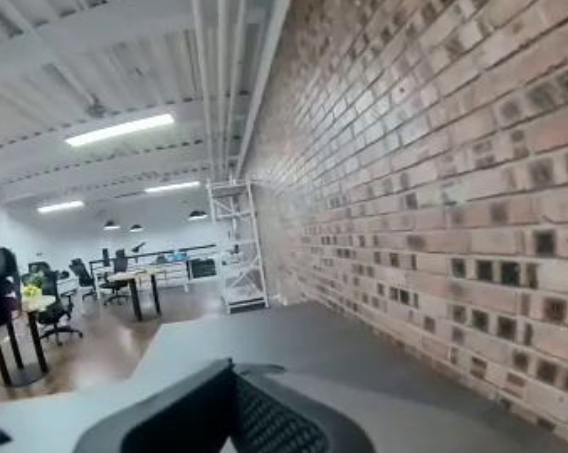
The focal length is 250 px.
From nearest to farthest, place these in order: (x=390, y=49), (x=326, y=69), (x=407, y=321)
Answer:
(x=390, y=49)
(x=407, y=321)
(x=326, y=69)

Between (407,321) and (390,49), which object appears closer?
(390,49)

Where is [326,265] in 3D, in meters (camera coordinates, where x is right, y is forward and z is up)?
(0.243, 1.426, -0.220)

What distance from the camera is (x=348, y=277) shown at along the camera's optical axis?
3.887 ft

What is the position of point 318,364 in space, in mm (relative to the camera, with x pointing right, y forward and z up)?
(110, 679, -394)

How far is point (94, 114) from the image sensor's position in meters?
1.848

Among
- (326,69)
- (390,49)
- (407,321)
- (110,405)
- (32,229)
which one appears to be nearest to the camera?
(110,405)

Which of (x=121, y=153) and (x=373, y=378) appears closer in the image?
(x=373, y=378)

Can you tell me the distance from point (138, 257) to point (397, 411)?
4.887 m

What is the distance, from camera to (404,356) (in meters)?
0.656

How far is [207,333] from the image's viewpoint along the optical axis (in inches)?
38.56

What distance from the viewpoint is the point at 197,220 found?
15.275ft

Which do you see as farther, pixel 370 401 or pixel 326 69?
pixel 326 69

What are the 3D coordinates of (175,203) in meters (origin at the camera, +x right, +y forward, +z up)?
(-2.067, 4.524, 0.448)

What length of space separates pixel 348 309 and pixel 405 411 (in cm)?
78.5

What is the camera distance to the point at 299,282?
1.980 meters

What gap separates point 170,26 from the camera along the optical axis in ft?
4.560

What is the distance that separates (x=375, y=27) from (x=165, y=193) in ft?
14.986

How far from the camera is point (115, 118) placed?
2735 mm

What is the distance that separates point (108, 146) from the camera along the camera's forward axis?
3562 millimetres

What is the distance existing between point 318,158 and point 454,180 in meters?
0.829

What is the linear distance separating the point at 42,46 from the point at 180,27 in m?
1.044

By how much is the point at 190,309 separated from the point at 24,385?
8.576ft
